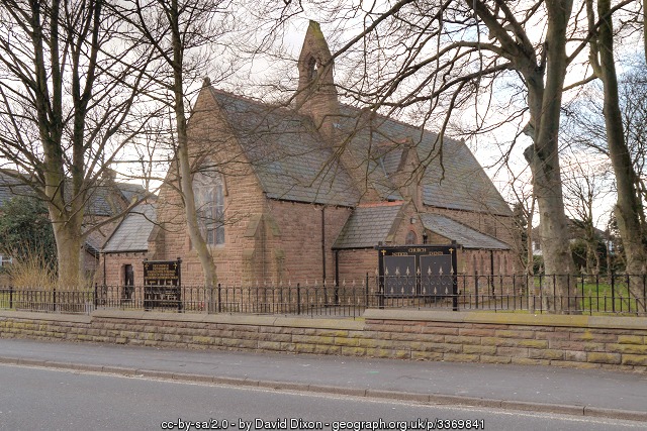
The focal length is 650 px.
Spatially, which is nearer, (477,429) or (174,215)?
(477,429)

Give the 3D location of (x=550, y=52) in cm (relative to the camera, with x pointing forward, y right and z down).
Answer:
(1275, 444, -318)

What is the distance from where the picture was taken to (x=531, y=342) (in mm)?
11266

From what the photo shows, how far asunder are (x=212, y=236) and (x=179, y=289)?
11765 mm

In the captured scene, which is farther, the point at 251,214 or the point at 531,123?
the point at 251,214

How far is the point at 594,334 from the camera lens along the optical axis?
10.7 m

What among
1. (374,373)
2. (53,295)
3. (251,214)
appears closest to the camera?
(374,373)

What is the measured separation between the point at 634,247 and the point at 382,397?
8132mm

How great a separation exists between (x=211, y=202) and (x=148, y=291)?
37.9 feet

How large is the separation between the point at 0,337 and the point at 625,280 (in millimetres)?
16754

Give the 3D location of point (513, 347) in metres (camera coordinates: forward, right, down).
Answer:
(11.40, 3.31, 2.32)

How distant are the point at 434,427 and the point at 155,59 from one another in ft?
47.5

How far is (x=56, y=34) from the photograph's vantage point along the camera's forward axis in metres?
19.1

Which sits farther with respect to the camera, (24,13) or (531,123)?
(24,13)

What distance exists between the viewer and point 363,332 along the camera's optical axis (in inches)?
506

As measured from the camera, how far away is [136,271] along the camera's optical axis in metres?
30.8

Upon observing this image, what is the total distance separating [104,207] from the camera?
55469 millimetres

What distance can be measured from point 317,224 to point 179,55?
12231 mm

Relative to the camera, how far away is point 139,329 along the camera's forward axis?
620 inches

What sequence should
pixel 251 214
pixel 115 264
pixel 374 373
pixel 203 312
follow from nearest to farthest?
pixel 374 373
pixel 203 312
pixel 251 214
pixel 115 264

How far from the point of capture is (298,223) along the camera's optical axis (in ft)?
89.7

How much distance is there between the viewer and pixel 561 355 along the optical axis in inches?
432

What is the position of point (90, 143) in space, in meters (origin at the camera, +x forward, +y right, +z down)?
(20.27, -7.24, -2.23)
